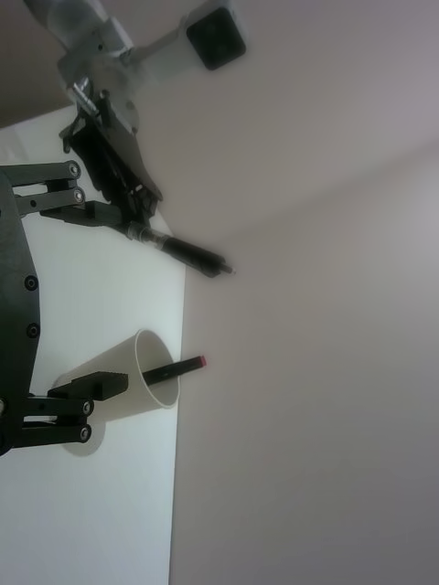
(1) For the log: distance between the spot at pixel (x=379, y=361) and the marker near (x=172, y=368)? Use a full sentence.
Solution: A string stretched from the spot at pixel (x=379, y=361) to the marker near (x=172, y=368) would measure 32.5cm.
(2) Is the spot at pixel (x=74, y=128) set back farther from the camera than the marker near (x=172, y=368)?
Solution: No.
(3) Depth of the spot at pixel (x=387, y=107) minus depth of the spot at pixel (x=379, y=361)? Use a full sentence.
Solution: From the camera, the spot at pixel (x=387, y=107) is more distant than the spot at pixel (x=379, y=361) by 33.3cm.
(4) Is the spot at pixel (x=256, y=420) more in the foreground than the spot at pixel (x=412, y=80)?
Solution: Yes.
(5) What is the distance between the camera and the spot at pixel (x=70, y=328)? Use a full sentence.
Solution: From where the picture was taken, the spot at pixel (x=70, y=328) is about 46.7cm away.
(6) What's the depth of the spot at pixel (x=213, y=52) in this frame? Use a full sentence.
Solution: The spot at pixel (x=213, y=52) has a depth from the camera of 31.3cm.
